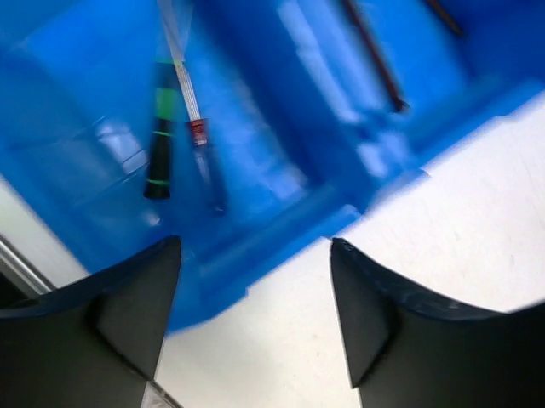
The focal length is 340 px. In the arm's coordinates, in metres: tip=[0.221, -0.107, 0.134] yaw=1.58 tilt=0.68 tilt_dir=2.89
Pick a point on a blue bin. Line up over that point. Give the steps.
Blue bin: at (311, 140)
Going straight down, the gripper lands at: (229, 192)
Offset right in the picture ≈ 0.055 m
Offset up in the picture ≈ 0.041 m
Picture right, in the arm's axes = (cos(yaw), sin(yaw)) = (cos(1.58), sin(1.58)) = (-0.009, 1.000)
Picture up, in the arm's axes = (-sin(yaw), cos(yaw)) = (-1.000, -0.009)
Move = offset right × picture right + offset up × picture up = 0.055 × (-0.009, 1.000) + 0.041 × (-1.000, -0.009) = (-0.041, 0.055) m
New position = tip + move = (0.221, -0.107) + (-0.041, 0.055) = (0.180, -0.052) m
Distance to move = √((-0.041)² + 0.055²) = 0.069 m
Already lined up (within 0.02 m)? 0.069 ≥ 0.02, so no
